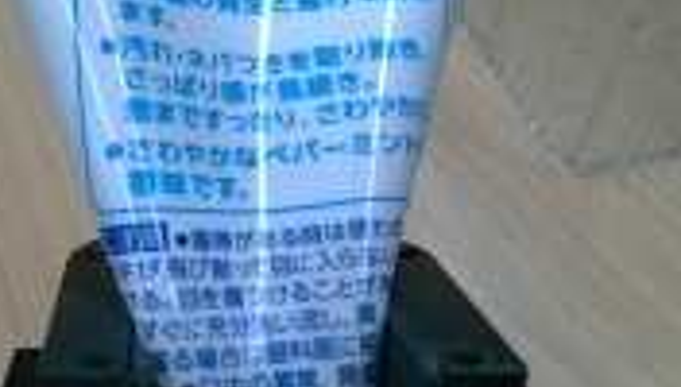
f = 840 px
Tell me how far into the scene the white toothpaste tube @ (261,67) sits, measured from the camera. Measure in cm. 8.1 cm.
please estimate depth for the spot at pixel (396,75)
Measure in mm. 85 mm.
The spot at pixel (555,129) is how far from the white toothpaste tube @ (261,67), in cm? 16.3 cm.
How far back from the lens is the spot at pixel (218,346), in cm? 8.1 cm.
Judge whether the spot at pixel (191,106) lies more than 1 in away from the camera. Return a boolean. True
